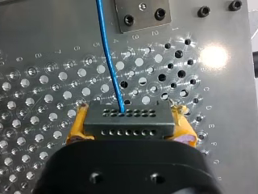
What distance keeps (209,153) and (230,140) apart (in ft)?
0.086

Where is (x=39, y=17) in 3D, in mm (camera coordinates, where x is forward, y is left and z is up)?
(242, 88, 79)

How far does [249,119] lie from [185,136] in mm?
174

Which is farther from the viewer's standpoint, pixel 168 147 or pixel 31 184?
pixel 31 184

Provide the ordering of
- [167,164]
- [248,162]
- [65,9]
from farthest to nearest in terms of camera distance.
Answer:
[248,162], [65,9], [167,164]

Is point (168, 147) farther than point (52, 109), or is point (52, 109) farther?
point (52, 109)

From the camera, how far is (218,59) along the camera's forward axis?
24.6 centimetres

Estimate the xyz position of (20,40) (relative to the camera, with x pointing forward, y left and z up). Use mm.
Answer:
(245, 110, 57)

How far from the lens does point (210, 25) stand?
24.0 centimetres

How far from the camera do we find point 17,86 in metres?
0.253

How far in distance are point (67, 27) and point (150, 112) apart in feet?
0.534

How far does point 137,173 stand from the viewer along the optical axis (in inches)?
2.87

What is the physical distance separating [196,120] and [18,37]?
0.202 metres

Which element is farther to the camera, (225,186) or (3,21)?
(225,186)

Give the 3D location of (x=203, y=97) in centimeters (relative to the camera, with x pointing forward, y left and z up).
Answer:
(25.2, -7.8, 0.0)

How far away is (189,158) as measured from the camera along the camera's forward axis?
3.13 inches

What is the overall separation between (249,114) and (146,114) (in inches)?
7.14

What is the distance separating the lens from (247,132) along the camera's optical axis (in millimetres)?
257

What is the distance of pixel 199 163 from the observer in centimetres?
7.9

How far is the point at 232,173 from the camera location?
0.265 m

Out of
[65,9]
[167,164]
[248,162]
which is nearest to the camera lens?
[167,164]

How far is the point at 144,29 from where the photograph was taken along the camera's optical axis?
9.49 inches

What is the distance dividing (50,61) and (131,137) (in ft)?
0.549
